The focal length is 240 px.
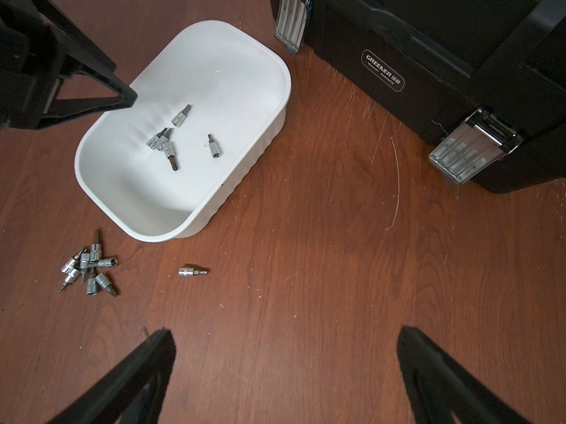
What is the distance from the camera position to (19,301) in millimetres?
301

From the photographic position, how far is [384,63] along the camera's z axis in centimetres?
25.5

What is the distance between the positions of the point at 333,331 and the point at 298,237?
0.346 feet

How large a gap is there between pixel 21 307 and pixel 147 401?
355 mm

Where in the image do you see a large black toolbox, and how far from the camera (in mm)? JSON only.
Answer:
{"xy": [474, 73], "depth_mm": 189}

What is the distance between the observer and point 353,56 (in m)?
0.284

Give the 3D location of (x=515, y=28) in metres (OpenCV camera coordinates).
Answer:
(0.156, -0.115, 0.153)

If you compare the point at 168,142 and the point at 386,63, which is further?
the point at 168,142

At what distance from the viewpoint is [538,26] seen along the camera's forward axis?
0.144 meters

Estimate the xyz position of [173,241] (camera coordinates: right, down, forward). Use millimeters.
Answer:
(-135, 34, 300)

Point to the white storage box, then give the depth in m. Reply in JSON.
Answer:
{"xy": [232, 175], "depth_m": 0.257}

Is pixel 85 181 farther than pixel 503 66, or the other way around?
pixel 85 181

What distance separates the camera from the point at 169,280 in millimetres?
292

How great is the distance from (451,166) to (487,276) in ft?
0.403

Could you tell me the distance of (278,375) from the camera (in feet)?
0.854

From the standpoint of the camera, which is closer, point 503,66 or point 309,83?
point 503,66

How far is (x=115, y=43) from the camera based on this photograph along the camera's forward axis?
0.373m

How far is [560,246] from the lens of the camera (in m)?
0.262

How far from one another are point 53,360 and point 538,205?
590 mm
